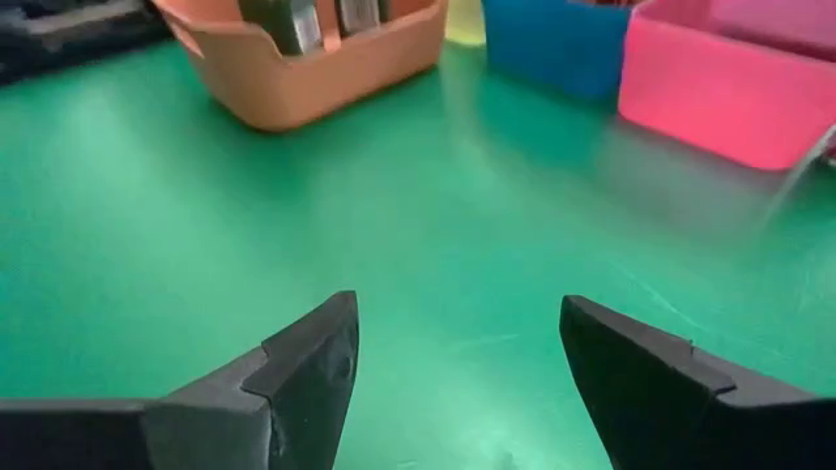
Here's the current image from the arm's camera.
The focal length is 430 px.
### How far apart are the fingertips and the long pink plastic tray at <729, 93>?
229mm

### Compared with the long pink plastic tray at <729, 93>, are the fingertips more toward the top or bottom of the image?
bottom

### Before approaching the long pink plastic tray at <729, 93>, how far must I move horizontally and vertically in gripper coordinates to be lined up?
right: 160mm and up: 48mm

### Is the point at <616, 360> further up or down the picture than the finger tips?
down

